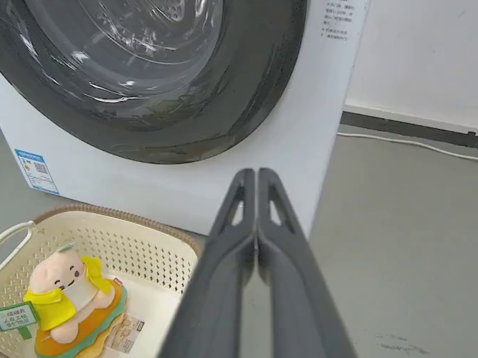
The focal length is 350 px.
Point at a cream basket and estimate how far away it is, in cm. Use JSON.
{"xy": [145, 252], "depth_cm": 58.5}
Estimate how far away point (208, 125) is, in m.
0.457
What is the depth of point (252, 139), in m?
0.504
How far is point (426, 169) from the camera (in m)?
0.921
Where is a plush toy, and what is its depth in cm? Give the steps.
Pixel: (79, 300)
Endpoints: (29, 283), (107, 335)
Size in the image = √((107 - 29)² + (335 - 283)²) = 94 px
Physical size ≈ 13.7 cm
Depth = focal length × physical size / size in the image = 350 × 13.7 / 94 = 51.0 cm
